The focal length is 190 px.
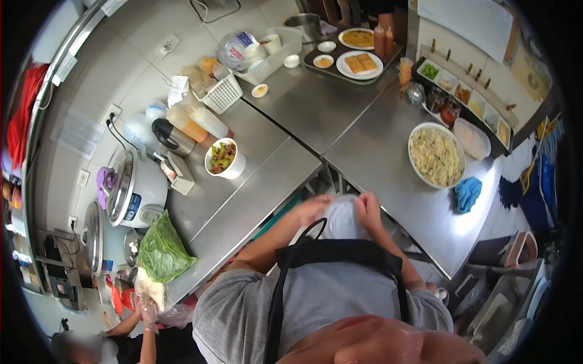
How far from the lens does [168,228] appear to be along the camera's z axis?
61.2 cm

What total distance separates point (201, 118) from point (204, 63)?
0.311 meters

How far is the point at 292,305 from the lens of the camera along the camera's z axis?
0.191 meters

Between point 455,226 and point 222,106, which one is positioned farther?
point 222,106

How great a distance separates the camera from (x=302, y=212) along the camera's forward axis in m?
0.453

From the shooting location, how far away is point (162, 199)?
68.3 cm

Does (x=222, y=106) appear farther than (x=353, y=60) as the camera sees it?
Yes

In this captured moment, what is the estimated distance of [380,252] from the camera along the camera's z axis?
300 millimetres

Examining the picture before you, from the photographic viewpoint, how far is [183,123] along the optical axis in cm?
63.7

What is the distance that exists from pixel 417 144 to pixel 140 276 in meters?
1.245

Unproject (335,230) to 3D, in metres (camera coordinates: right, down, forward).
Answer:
(0.124, 0.123, 0.432)

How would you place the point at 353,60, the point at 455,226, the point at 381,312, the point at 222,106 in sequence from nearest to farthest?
the point at 381,312
the point at 455,226
the point at 353,60
the point at 222,106

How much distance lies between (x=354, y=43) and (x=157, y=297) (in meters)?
1.417

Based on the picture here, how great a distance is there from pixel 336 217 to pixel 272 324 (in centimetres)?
31.8

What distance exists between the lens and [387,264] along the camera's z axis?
0.273 metres

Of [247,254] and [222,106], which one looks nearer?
[247,254]

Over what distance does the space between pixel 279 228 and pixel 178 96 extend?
67.6 centimetres

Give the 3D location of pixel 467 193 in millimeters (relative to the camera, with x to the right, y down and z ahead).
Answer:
(520, 39, 335)

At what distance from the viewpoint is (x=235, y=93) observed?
0.738 meters

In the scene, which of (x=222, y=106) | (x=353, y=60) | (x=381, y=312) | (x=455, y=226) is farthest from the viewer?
(x=222, y=106)

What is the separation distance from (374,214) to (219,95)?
714mm

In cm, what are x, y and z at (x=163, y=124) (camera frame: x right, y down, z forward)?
(-50.5, -23.3, 62.7)

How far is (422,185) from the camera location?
1.503 ft
